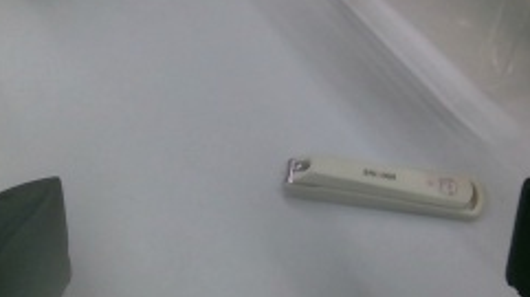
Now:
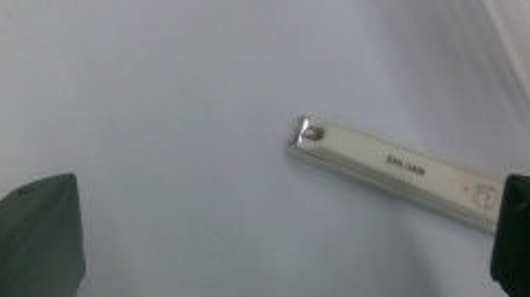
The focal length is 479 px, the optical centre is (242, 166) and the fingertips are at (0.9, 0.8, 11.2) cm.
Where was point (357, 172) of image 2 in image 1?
[342, 189]
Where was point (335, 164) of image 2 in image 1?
[323, 187]
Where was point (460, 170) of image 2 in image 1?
[424, 171]
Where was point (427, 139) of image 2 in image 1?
[388, 157]
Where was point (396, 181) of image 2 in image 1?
[374, 188]
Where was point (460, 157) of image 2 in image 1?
[418, 164]
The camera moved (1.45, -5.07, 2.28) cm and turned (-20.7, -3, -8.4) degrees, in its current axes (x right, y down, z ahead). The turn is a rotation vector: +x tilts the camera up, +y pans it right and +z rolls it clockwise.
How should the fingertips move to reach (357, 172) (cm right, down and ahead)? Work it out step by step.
Same point in image 1: (342, 189)
Lens distortion: small
Corrected for the turn = (342, 189) rotated by (20.7, 3, 8.4) degrees = (382, 28)
Parallax in y = 28 - 172 = -144 px
Pixels from centre = 28 - 166 = -138 px
Depth = (focal length * move down - pixels from centre * move ahead) / parallax = (479 * (-5.07) - (-138) * 2.28) / (-144) = (-2428.53 - (-314.64)) / (-144) = -2113.89 / (-144) = 14.7 cm
Right of the camera = (x - centre x) * depth / focal length = (357 - 242) * 14.7 / 479 = 3.5 cm
Down from the camera = (y - centre y) * depth / focal length = (172 - 166) * 14.7 / 479 = 0.2 cm
Offset = (right, down, depth) - fingertips = (3.5, 0.2, 14.7) - (0.9, 0.8, 11.2) = (2.6, -0.6, 3.5) cm
Between the fingers? no
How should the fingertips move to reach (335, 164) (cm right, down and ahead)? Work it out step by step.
Same point in image 1: (323, 187)
Lens distortion: small
Corrected for the turn = (323, 187) rotated by (20.7, 3, 8.4) degrees = (363, 23)
Parallax in y = 23 - 164 = -141 px
Pixels from centre = 23 - 166 = -143 px
Depth = (focal length * move down - pixels from centre * move ahead) / parallax = (479 * (-5.07) - (-143) * 2.28) / (-141) = (-2428.53 - (-326.04)) / (-141) = -2102.49 / (-141) = 14.9 cm
Right of the camera = (x - centre x) * depth / focal length = (335 - 242) * 14.9 / 479 = 2.9 cm
Down from the camera = (y - centre y) * depth / focal length = (164 - 166) * 14.9 / 479 = -0.1 cm
Offset = (right, down, depth) - fingertips = (2.9, -0.1, 14.9) - (0.9, 0.8, 11.2) = (2.0, -0.9, 3.7) cm
Between the fingers? no
